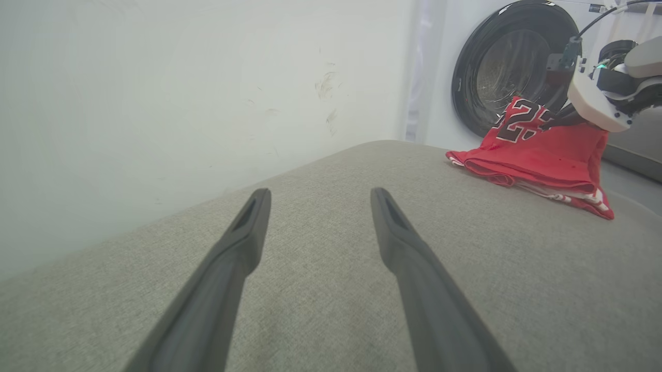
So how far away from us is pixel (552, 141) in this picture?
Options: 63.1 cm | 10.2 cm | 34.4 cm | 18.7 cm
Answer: 34.4 cm
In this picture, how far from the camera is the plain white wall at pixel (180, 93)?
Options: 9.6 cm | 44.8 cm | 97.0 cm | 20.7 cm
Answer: 44.8 cm
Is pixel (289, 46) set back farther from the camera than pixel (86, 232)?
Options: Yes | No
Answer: Yes
